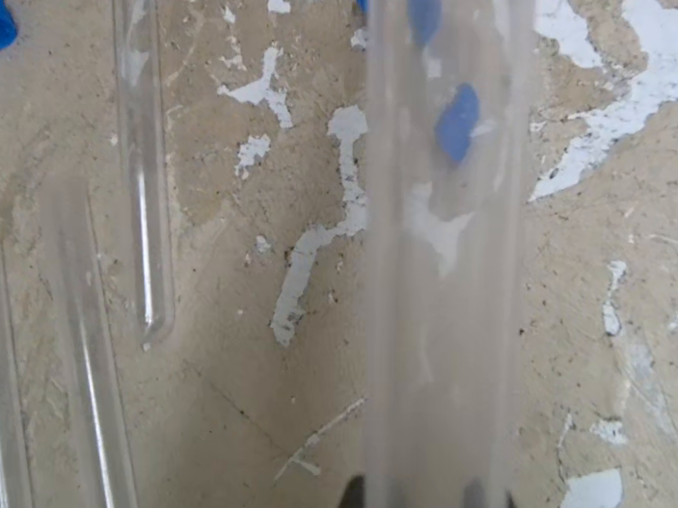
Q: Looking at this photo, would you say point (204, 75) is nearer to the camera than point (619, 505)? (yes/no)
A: No.
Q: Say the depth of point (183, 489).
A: Around 22.3 cm.
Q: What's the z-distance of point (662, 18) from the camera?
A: Around 16.1 cm.
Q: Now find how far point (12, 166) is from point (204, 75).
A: Around 9.0 cm.
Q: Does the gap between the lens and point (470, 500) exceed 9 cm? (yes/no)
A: No.
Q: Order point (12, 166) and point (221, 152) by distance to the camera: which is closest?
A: Point (221, 152).
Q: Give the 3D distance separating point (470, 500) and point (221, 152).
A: Around 17.6 cm.
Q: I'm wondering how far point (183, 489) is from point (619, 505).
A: Around 13.1 cm.
